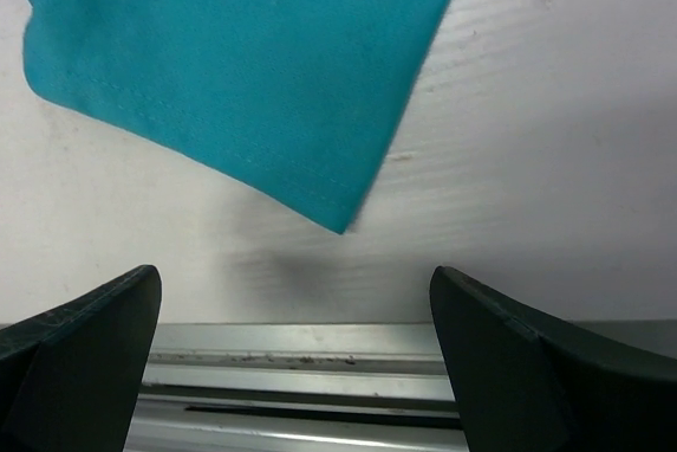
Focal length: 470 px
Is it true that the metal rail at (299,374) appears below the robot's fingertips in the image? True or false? True.
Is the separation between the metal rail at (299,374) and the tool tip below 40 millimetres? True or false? False.
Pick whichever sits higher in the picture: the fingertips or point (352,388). The fingertips.
